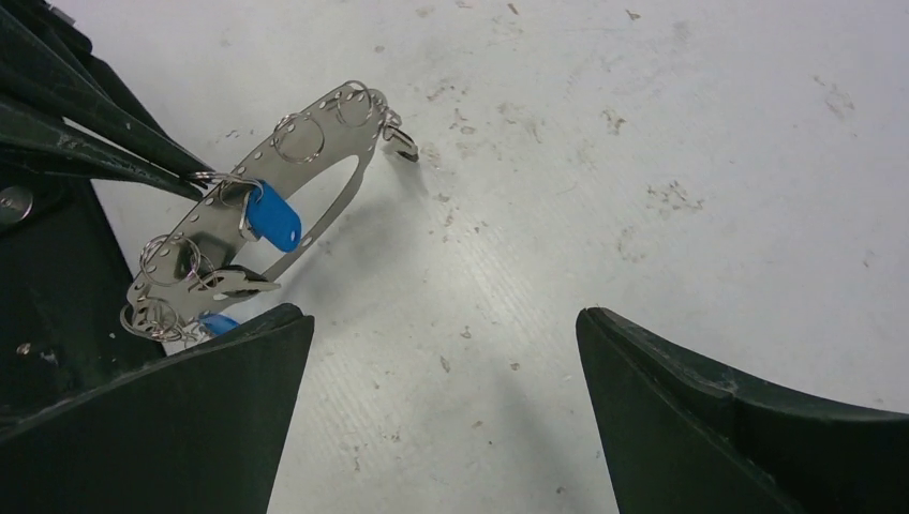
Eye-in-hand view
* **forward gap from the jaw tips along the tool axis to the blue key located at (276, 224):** 6.8 cm
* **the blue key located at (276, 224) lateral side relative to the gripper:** left
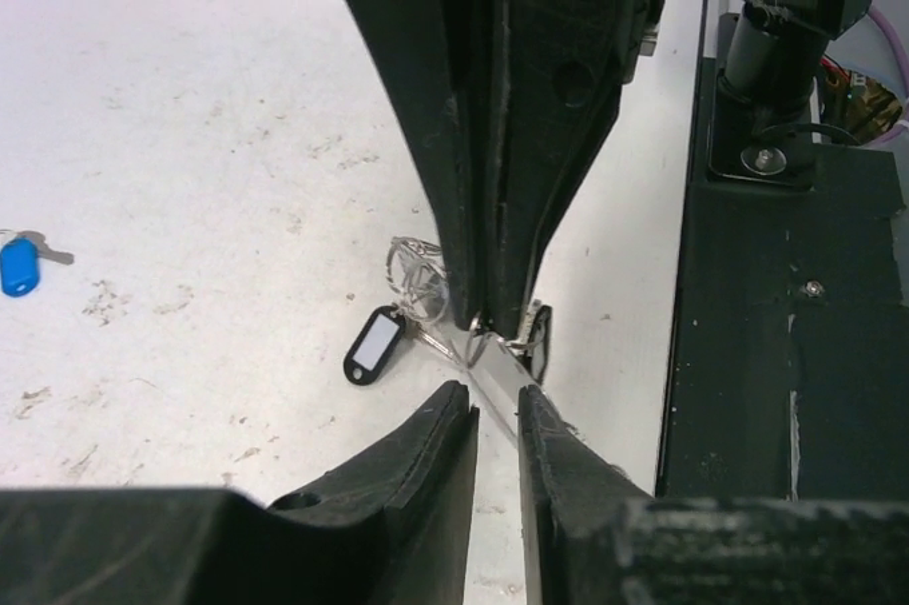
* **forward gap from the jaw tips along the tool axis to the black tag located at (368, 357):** 11.2 cm
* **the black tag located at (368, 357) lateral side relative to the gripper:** left
